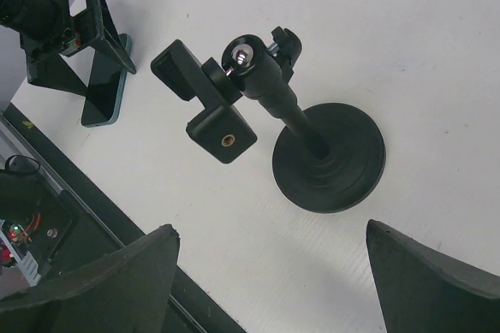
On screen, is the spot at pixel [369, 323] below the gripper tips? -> Yes.
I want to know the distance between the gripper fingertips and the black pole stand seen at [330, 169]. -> Approximately 17.5 centimetres.
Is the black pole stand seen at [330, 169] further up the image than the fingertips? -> Yes.
